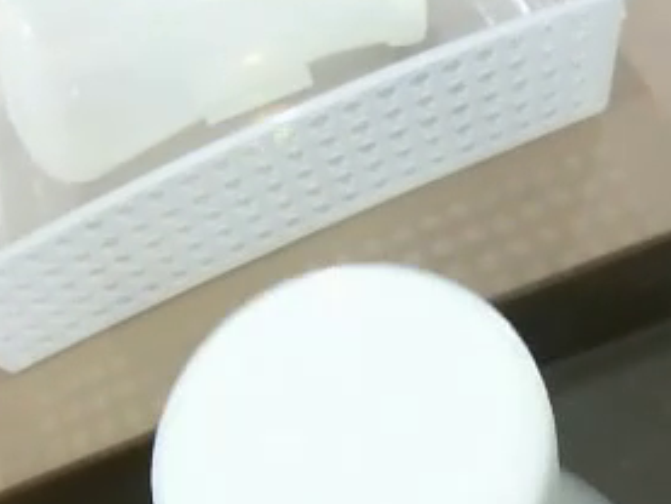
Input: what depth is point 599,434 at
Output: About 26.7 centimeters.
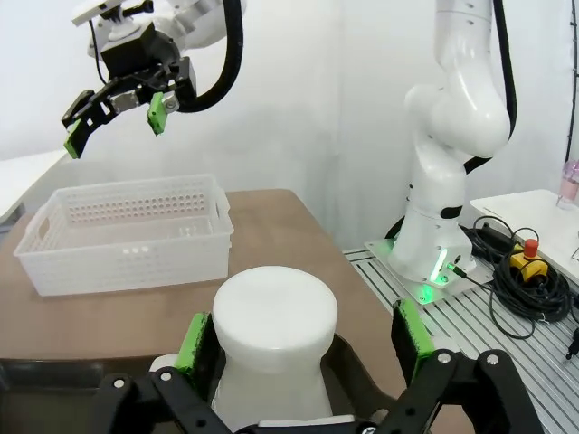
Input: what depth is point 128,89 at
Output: About 29.0 centimeters.
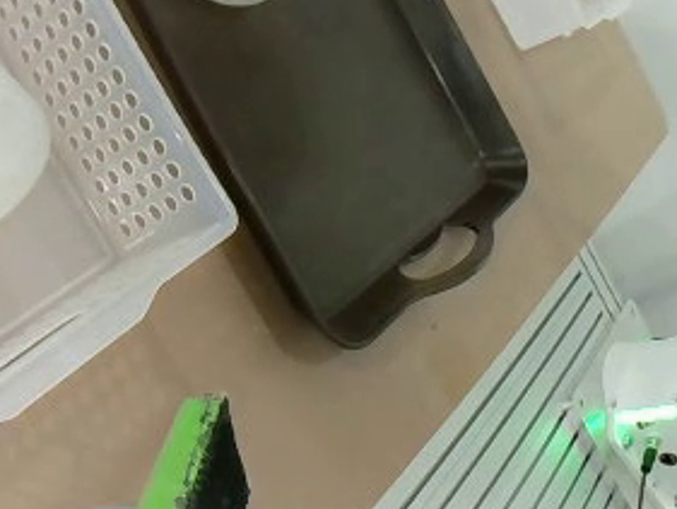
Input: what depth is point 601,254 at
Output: About 190.2 centimeters.
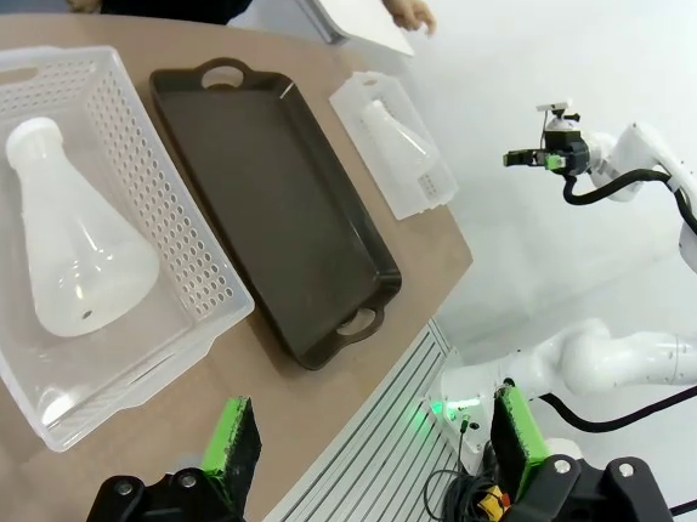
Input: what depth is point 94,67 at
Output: About 33.8 centimeters.
